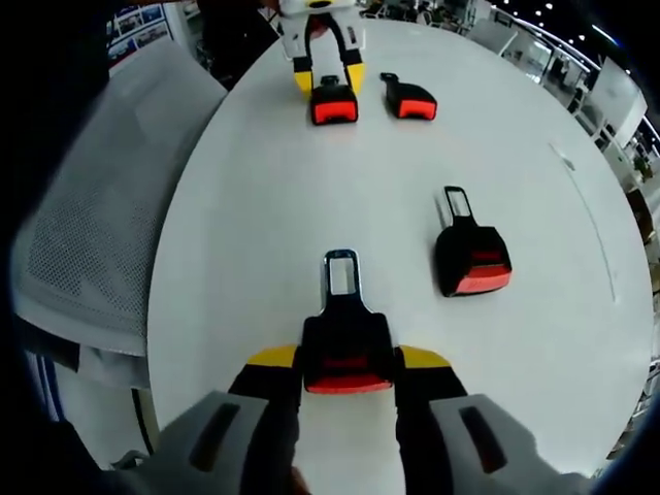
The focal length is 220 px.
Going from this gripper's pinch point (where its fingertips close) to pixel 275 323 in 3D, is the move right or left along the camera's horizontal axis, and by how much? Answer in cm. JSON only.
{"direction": "left", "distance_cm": 4.6}

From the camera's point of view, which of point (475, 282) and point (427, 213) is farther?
point (427, 213)

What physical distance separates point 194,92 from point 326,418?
45.0 centimetres

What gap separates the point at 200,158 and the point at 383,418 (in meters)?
0.316

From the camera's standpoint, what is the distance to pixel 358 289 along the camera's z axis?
0.453ft

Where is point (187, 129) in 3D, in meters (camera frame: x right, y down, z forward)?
(-0.228, -0.185, 0.233)

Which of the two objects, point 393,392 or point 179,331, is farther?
point 179,331

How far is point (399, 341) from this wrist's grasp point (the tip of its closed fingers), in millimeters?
36

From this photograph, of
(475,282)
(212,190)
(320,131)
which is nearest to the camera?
(475,282)

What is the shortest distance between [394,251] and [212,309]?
0.143 meters

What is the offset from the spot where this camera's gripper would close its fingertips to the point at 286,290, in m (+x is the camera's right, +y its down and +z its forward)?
(-0.040, -0.035, 0.020)

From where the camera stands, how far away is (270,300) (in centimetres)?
14.3

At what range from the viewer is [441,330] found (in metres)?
0.129

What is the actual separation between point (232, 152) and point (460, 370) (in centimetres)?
29.6

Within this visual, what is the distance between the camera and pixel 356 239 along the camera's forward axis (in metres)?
0.157

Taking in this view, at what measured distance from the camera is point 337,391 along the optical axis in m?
0.096

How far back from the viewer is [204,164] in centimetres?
20.6

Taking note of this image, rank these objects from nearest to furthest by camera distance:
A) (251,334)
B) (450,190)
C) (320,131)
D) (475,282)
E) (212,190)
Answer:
(475,282), (251,334), (450,190), (212,190), (320,131)

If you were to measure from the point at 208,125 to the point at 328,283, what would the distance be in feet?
0.982

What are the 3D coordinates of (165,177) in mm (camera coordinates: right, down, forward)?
(-227, -97, 209)

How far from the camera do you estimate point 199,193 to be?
0.188 meters

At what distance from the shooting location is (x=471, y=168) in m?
0.181

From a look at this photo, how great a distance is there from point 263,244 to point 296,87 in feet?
0.887

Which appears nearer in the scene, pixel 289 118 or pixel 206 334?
pixel 206 334

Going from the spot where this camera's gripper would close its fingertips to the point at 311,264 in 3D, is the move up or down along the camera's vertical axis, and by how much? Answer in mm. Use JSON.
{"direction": "up", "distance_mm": 53}

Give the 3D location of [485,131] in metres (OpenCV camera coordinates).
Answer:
(0.196, -0.160, 0.208)

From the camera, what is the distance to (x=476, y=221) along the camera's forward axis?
0.158 m
